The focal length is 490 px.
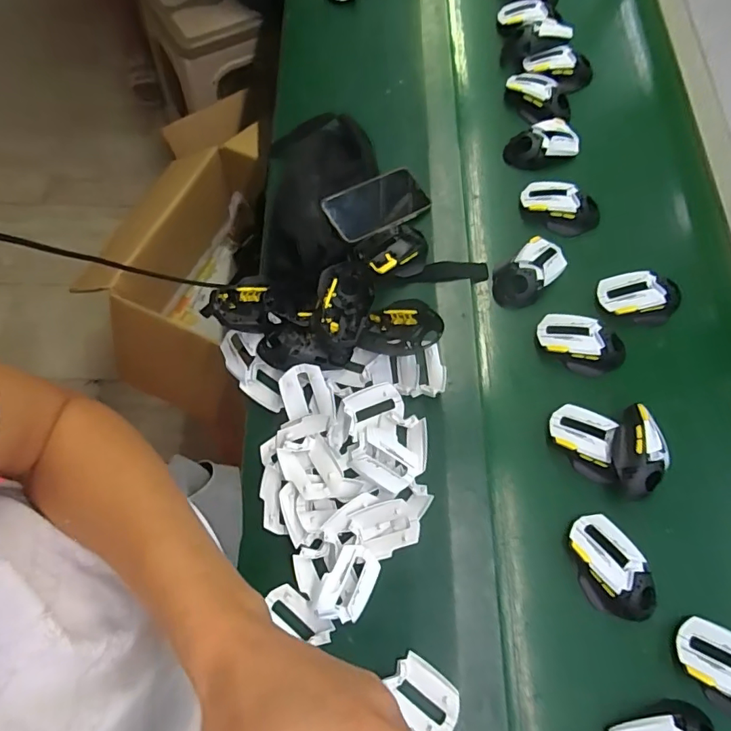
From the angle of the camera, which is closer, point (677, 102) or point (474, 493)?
point (474, 493)

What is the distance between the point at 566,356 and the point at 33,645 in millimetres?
607

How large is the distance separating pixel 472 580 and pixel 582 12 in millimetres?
1218

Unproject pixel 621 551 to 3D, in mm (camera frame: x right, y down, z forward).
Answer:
(286, 208, 542)

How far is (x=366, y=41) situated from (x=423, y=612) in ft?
3.01

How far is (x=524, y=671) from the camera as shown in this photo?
1.724ft

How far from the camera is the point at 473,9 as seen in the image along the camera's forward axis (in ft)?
2.91

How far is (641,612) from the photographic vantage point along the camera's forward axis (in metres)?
0.53

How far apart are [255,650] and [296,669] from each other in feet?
0.07

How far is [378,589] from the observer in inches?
21.43

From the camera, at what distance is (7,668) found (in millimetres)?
234

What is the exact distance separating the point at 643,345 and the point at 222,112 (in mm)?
1114

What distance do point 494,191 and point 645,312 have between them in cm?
34.5

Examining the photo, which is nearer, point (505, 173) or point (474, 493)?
point (474, 493)

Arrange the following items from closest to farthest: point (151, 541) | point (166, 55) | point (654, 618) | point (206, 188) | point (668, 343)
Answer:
1. point (151, 541)
2. point (654, 618)
3. point (668, 343)
4. point (206, 188)
5. point (166, 55)

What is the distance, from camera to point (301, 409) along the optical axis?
619mm

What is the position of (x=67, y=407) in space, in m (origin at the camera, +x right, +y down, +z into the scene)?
(-0.199, 0.028, 0.329)

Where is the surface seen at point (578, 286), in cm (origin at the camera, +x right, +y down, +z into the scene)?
(30.1, -11.1, 68.7)

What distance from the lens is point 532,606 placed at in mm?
552

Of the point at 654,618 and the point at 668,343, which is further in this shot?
the point at 668,343

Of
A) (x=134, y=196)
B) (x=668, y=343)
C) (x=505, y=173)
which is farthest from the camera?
(x=134, y=196)

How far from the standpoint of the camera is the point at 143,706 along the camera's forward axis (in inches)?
11.68

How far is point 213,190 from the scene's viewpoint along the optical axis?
100.8 cm
